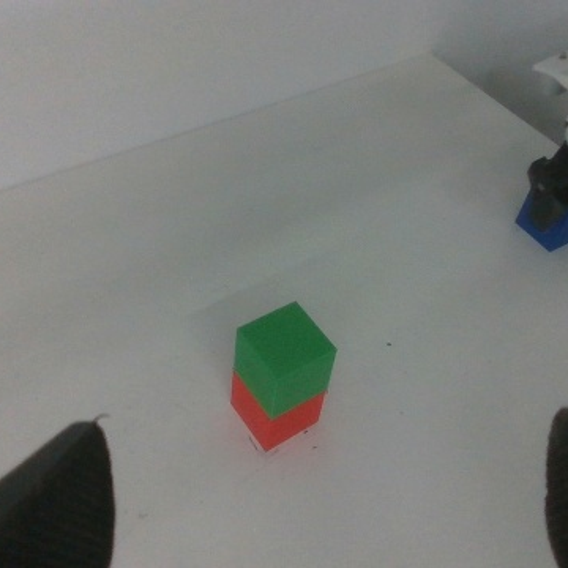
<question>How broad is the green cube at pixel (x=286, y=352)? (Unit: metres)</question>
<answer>0.066 m</answer>
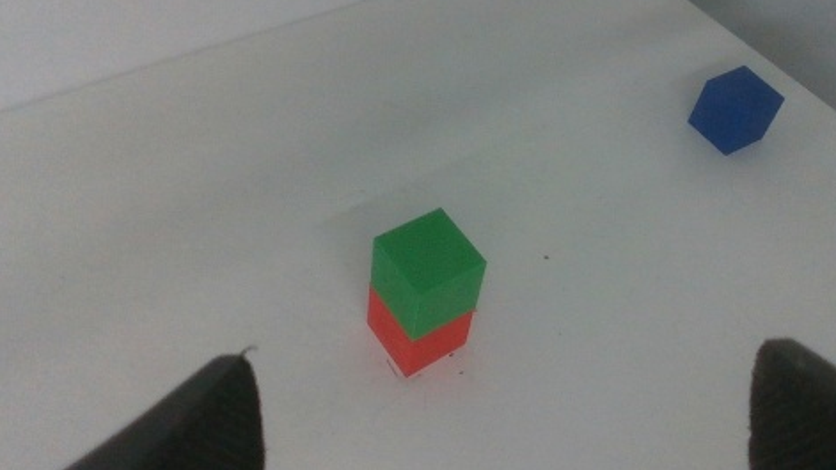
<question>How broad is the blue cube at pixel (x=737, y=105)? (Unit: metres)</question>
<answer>0.065 m</answer>
